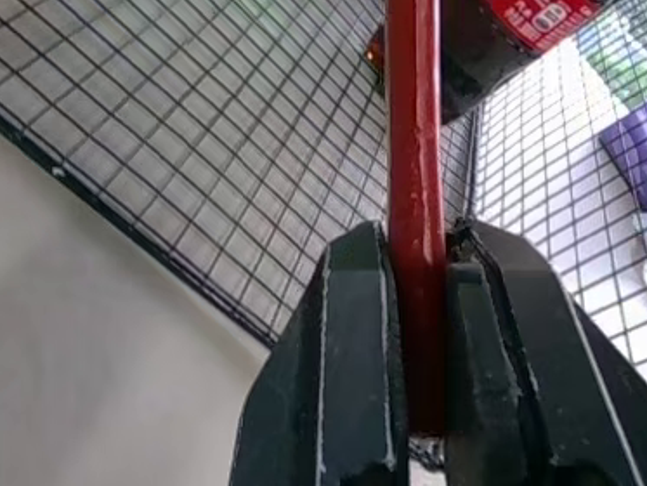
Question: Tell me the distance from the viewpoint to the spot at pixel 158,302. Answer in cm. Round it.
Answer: 19 centimetres

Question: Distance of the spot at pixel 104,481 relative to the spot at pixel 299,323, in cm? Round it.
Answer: 10 centimetres

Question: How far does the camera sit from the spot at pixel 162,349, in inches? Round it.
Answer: 7 inches

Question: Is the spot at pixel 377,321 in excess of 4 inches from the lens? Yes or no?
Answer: no

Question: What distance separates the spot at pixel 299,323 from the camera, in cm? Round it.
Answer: 7 centimetres

